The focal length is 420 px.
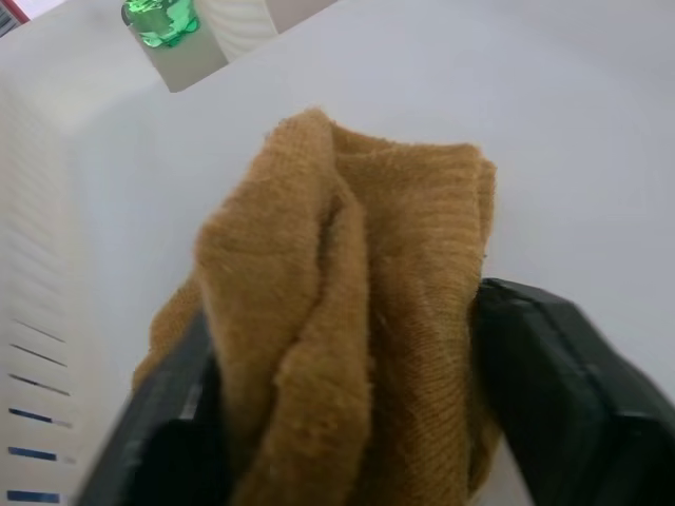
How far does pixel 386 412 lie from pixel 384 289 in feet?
0.07

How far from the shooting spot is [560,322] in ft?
0.23

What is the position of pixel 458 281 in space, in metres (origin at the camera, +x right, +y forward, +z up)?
(0.025, 0.083, -0.006)

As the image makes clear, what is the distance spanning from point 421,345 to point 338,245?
0.02m

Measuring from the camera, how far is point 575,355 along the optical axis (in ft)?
0.21

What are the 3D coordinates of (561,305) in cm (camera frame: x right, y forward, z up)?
(4.0, 7.3, -0.9)

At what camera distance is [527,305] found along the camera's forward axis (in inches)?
2.89

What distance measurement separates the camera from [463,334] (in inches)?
3.19

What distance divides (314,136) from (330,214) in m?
0.02

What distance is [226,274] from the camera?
6.1 cm

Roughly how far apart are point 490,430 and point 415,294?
0.03 meters

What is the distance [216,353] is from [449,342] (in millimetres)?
42

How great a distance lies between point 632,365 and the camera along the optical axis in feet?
0.21

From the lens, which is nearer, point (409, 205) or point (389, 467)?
point (389, 467)

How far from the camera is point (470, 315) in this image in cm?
8.5

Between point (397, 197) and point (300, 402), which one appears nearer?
point (300, 402)

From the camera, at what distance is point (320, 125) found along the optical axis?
8.9 centimetres

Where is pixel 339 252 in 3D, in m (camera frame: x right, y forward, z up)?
(0.001, 0.073, 0.000)

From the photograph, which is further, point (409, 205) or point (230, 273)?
point (409, 205)

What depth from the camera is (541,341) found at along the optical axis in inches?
2.62
